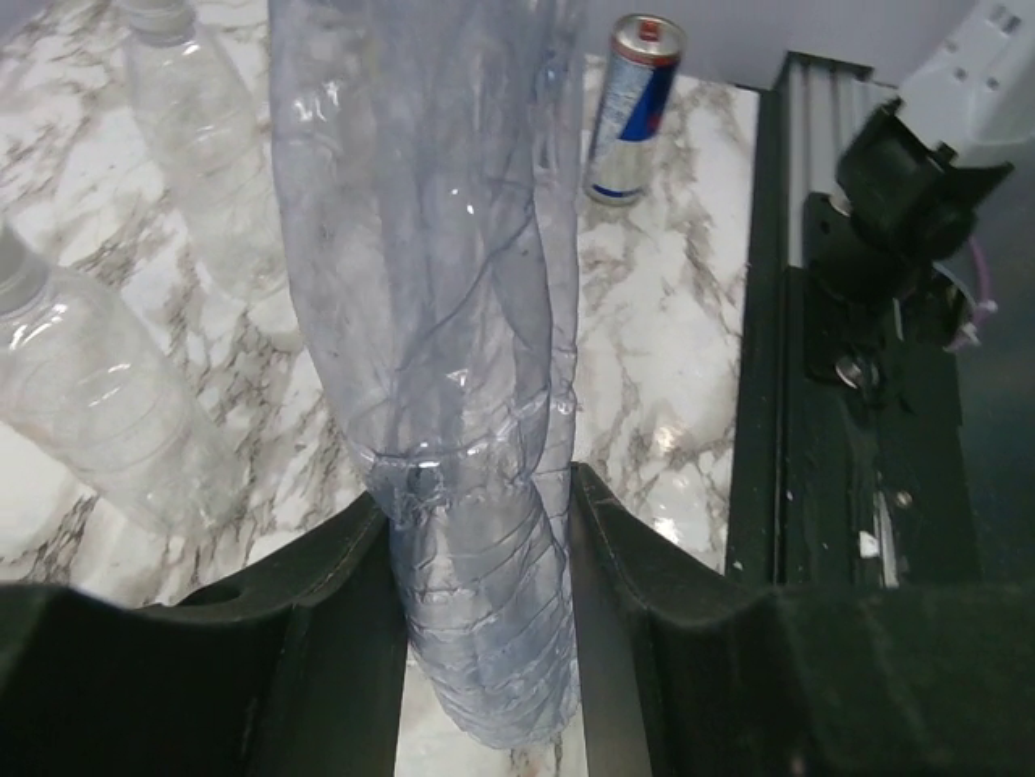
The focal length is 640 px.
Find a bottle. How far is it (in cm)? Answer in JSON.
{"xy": [91, 389], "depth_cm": 24.4}
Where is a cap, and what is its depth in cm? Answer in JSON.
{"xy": [23, 271], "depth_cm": 21.4}
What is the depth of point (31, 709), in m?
0.036
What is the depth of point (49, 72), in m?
0.570
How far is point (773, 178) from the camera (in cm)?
57.7
